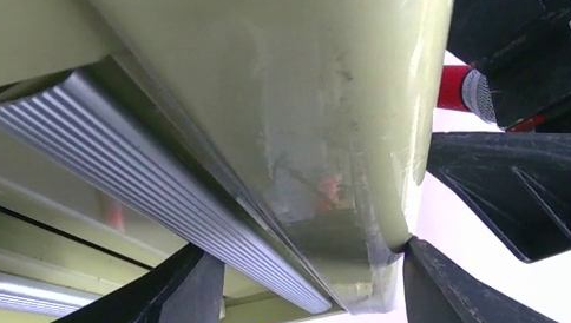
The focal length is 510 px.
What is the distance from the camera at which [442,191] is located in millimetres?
739

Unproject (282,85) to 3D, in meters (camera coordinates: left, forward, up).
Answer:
(0.000, 0.065, 0.010)

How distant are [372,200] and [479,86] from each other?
0.32 metres

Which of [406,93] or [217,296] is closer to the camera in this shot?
[406,93]

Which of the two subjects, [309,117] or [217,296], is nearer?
[309,117]

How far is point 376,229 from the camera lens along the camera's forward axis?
0.11 m

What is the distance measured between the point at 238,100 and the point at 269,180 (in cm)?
2.4

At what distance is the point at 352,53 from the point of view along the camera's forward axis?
0.198 ft

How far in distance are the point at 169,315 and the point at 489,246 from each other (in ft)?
2.50

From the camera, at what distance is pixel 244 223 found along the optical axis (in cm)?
11.4

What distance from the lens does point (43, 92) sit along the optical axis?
2.59 inches

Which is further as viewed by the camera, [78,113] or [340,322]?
[340,322]

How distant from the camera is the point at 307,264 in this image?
5.28 inches

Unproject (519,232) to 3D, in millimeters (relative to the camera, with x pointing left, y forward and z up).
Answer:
(-101, 211, -31)

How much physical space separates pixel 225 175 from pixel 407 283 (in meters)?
0.04

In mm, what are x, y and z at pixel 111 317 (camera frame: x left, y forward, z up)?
(29, 86, -26)

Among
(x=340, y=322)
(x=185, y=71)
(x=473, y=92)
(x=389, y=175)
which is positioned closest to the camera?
(x=185, y=71)

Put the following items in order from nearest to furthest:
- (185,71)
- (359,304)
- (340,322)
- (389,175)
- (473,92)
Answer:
(185,71) → (389,175) → (359,304) → (473,92) → (340,322)

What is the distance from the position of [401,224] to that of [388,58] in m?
0.06

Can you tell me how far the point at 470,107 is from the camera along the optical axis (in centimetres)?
39.9

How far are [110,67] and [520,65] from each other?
0.25m

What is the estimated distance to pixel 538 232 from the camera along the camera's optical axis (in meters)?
0.21

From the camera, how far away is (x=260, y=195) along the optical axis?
9.3cm
